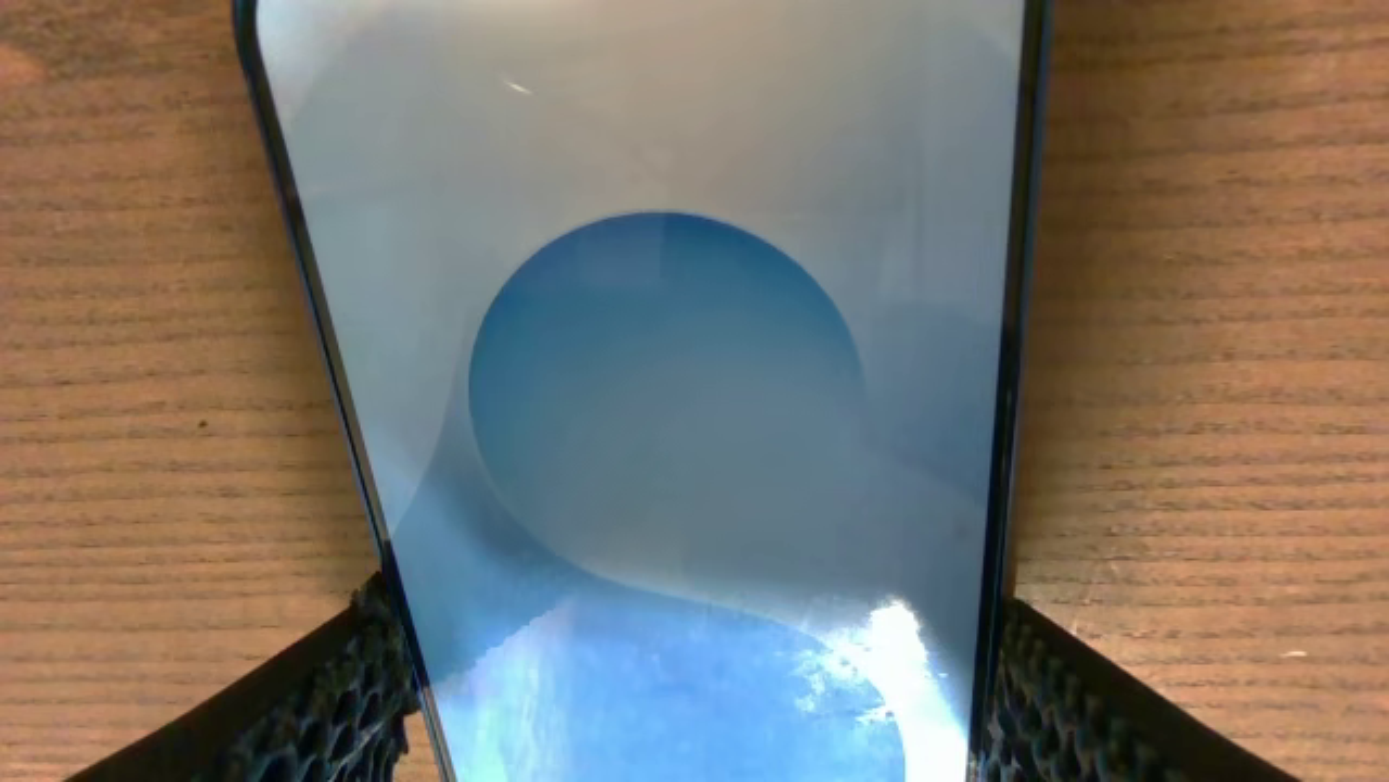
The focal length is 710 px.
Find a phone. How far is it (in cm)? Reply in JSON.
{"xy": [658, 209], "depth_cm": 7.4}
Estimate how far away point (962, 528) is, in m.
0.085
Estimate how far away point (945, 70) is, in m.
0.069
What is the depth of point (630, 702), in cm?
9.4
